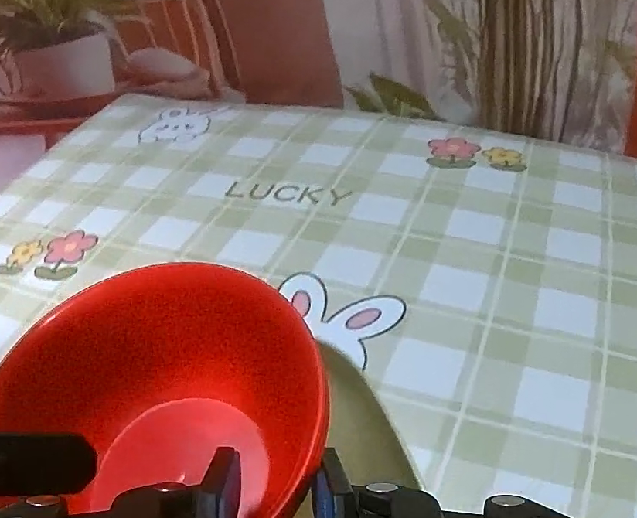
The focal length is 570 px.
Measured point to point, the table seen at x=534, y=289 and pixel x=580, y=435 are 10.1 cm apart.
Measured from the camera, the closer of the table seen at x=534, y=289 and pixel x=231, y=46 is the table seen at x=534, y=289.
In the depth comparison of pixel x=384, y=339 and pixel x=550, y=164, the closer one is pixel x=384, y=339.
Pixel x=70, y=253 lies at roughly 39.7 cm from the camera.
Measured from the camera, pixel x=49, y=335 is 17.5 cm away.
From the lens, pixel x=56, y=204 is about 45.7 cm away.
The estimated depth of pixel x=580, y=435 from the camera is 24.3 cm.
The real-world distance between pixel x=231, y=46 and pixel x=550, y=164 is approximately 34.6 cm.
